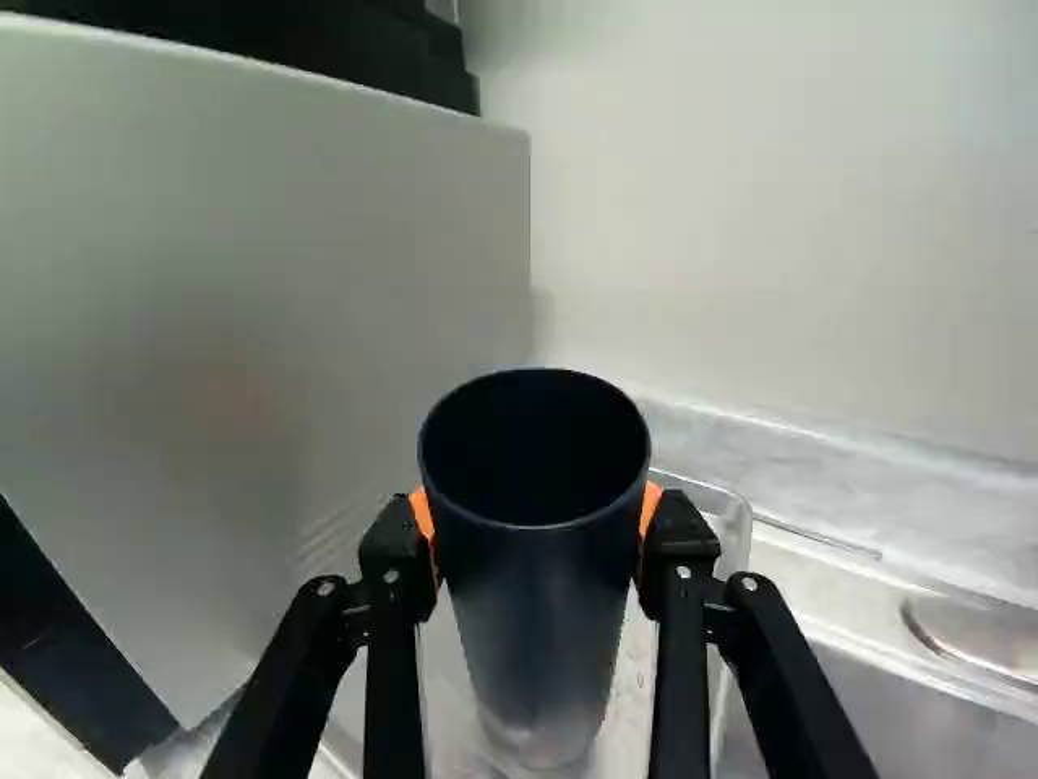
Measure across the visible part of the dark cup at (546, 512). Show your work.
Real size ≈ 17.0 cm
Edge pixels: (518, 370), (592, 741)
Apparent size = √((592 − 518)² + (741 − 370)²) = 378 px
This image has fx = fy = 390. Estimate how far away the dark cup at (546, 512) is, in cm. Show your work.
Depth = focal length × real size ÷ apparent size = 390 × 17.0 ÷ 378 = 17.5 cm
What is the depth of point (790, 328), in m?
0.34
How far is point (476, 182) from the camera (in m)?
0.28
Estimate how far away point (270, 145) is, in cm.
16.5
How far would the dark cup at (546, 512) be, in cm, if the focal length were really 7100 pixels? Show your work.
Depth = focal length × real size ÷ apparent size = 7100 × 17.0 ÷ 378 = 319.3 cm
